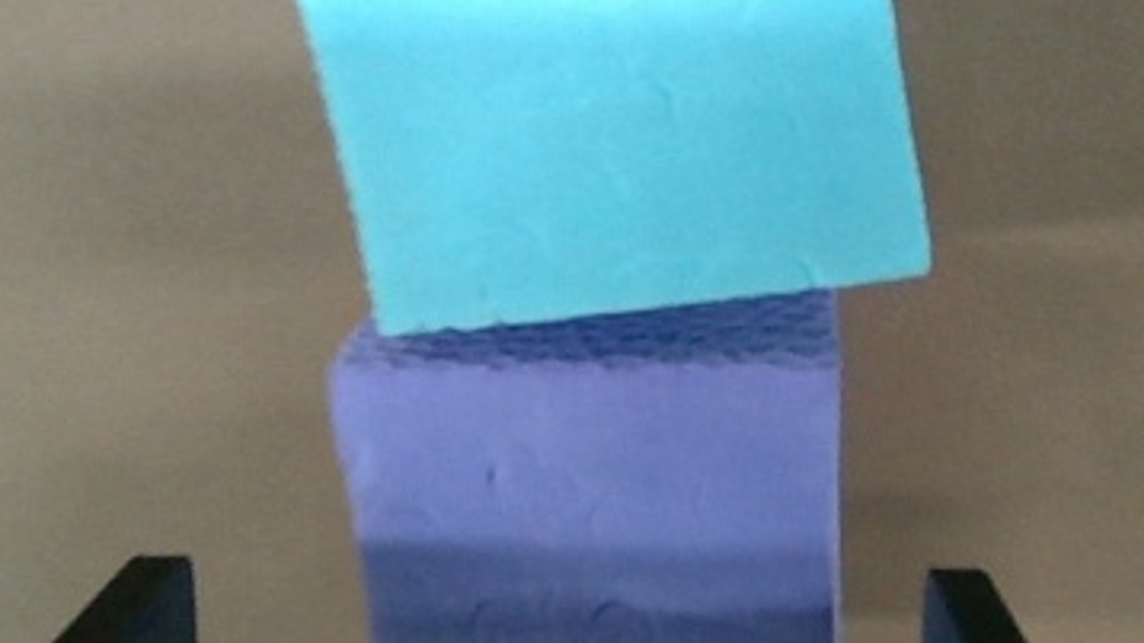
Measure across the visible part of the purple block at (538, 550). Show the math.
Physical size ~ 5.6 cm
Endpoints: (360, 552), (839, 548)
Size in pixels = sqrt((839 - 360)**2 + (552 - 548)**2) = 479 px
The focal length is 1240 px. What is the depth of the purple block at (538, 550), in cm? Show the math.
Distance = focal length * physical size / size in pixels = 1240 * 5.6 / 479 = 14.5 cm
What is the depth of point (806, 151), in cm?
12.4
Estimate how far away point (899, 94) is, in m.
0.122
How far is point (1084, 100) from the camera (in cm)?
17.9
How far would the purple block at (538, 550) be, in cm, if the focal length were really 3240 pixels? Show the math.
Distance = focal length * physical size / size in pixels = 3240 * 5.6 / 479 = 37.9 cm
